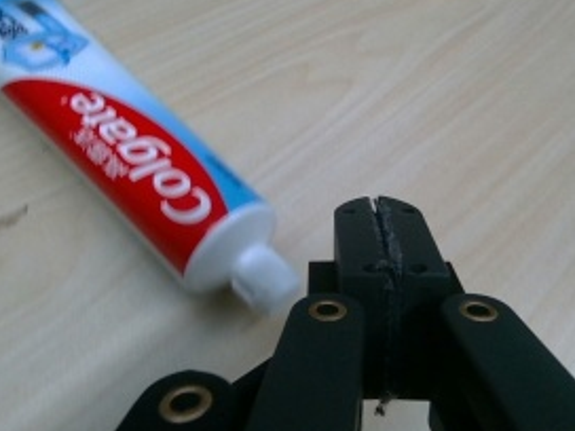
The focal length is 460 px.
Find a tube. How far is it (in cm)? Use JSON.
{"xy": [113, 151], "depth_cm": 15.1}
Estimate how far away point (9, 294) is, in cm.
15.4
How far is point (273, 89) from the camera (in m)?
0.218
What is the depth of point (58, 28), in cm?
19.1
